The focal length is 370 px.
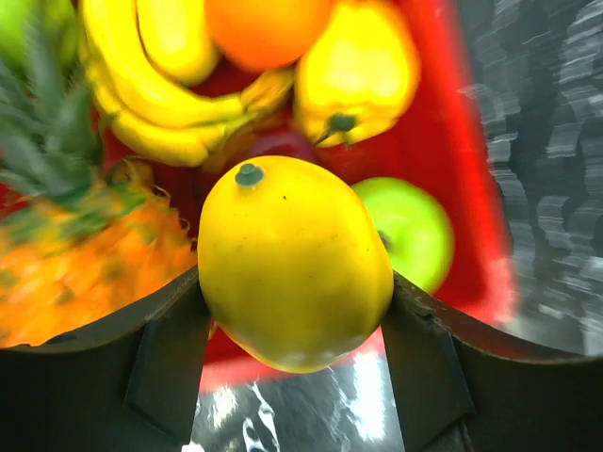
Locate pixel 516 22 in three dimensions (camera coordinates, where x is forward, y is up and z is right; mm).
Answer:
(289, 165, 170)

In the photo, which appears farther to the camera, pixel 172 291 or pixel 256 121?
pixel 256 121

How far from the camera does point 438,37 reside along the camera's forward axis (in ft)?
0.679

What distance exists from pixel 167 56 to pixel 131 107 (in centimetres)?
3.8

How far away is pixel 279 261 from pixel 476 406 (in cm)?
5.8

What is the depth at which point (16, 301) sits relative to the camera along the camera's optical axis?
5.83 inches

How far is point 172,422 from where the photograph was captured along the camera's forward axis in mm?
101

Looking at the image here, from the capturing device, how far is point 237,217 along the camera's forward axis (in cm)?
10.6

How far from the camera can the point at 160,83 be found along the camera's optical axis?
0.213 metres

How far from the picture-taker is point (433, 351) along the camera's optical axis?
0.287ft

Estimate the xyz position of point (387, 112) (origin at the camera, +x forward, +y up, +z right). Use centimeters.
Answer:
(22.2, 7.1, 5.1)

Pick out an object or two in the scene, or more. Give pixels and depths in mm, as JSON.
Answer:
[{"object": "orange fruit", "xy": [268, 28], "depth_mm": 193}, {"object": "green apple", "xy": [410, 231], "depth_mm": 205}, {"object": "smaller yellow fruit", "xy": [292, 264], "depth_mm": 104}, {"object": "red tray", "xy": [443, 122], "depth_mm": 207}, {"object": "spiky orange pineapple", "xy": [75, 245], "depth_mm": 152}]

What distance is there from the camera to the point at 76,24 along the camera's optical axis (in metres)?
0.200

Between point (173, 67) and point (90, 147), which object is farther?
point (173, 67)

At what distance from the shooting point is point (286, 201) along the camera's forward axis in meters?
0.105

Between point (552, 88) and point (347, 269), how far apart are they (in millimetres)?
284

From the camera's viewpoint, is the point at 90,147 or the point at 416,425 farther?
the point at 90,147

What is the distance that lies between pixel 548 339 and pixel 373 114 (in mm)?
217
